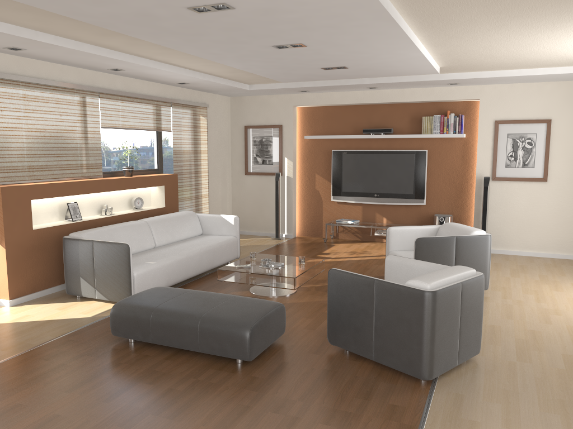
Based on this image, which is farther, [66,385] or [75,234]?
[75,234]

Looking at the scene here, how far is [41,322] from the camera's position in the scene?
14.9 feet

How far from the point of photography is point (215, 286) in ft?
18.8

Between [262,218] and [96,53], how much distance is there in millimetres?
4640

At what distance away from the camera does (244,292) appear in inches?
216

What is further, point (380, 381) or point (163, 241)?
point (163, 241)

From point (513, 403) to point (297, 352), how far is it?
1535 millimetres

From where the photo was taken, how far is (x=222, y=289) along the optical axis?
561 cm

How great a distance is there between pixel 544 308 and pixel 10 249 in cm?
535

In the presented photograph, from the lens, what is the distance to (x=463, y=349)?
11.6ft

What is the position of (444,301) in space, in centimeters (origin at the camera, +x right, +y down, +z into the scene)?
(104, 58, 328)

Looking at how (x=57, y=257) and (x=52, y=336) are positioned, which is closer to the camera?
(x=52, y=336)

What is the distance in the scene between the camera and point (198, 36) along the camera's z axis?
4.17m

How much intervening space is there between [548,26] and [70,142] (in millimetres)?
4978

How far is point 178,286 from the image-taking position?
5715 mm

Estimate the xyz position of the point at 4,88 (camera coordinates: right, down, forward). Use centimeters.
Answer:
(-279, -125, 490)

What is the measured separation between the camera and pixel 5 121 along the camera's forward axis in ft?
16.2

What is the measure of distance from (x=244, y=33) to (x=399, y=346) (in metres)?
2.73

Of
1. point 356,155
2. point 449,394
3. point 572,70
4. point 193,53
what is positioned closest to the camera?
point 449,394

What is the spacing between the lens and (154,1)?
318 centimetres

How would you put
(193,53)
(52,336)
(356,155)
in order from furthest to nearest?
(356,155), (193,53), (52,336)

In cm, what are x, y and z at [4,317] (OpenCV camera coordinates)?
(-266, 97, 468)

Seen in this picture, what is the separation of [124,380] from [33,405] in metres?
0.56
